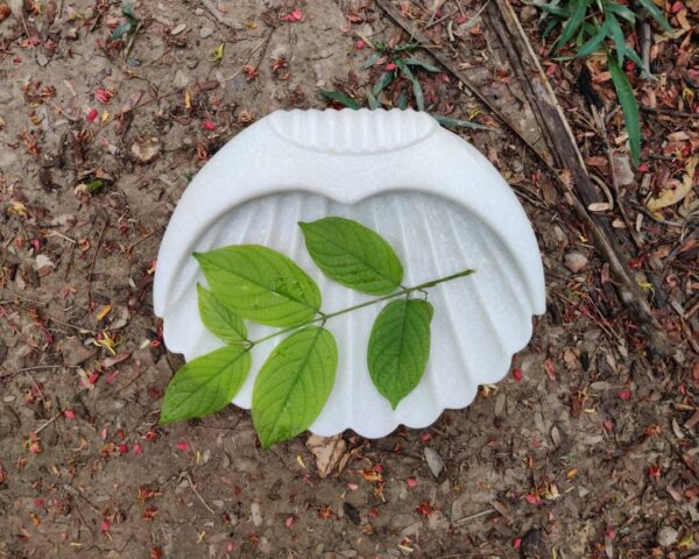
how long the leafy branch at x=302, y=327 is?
Probably 9.4 inches.
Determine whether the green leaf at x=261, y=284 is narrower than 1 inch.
No
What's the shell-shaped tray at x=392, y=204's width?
I'd estimate 10.8 inches.
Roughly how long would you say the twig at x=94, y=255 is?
It's about 2.9 inches long.
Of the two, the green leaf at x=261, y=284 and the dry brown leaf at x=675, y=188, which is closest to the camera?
The green leaf, it seems.
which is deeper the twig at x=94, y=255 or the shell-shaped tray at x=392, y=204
The twig is the more distant one.
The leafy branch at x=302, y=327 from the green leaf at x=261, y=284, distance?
~1.8 inches
